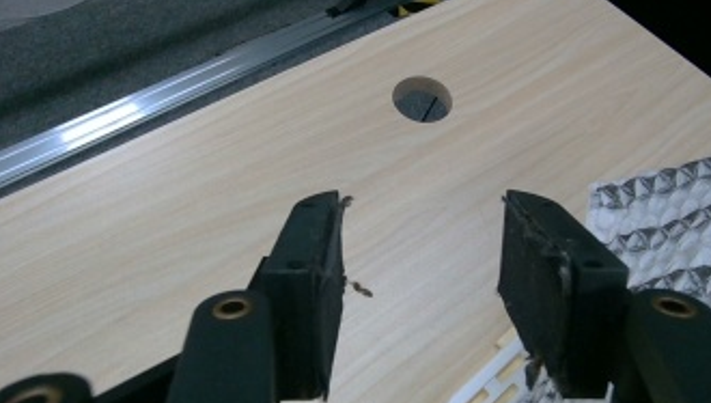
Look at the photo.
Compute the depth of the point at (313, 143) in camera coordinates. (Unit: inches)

13.8 in, roughly.

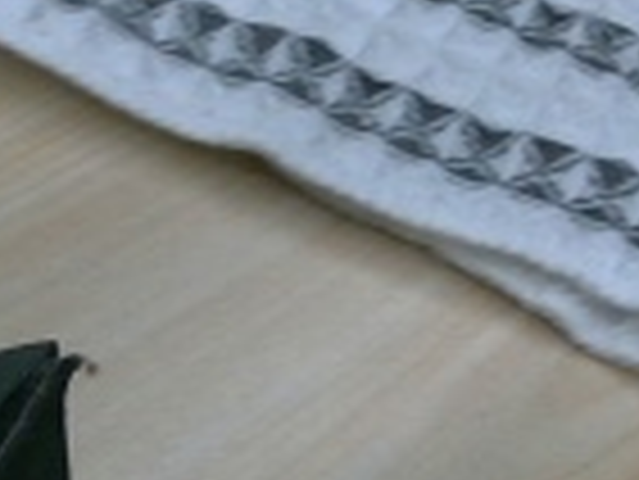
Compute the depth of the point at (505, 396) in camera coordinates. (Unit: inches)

5.3 in, roughly.

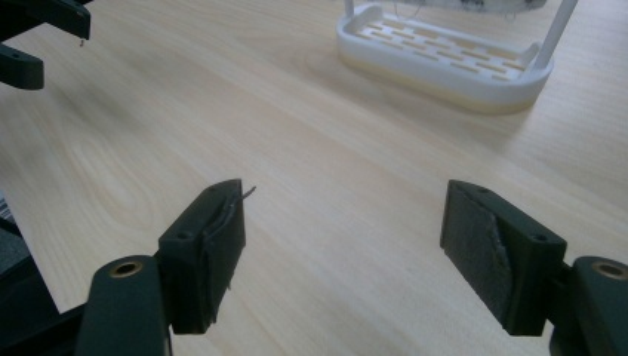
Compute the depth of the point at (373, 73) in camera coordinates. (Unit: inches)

10.5 in, roughly.

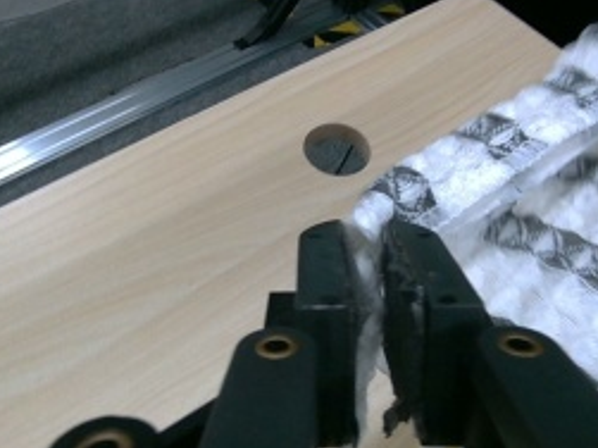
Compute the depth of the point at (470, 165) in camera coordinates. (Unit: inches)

4.6 in, roughly.

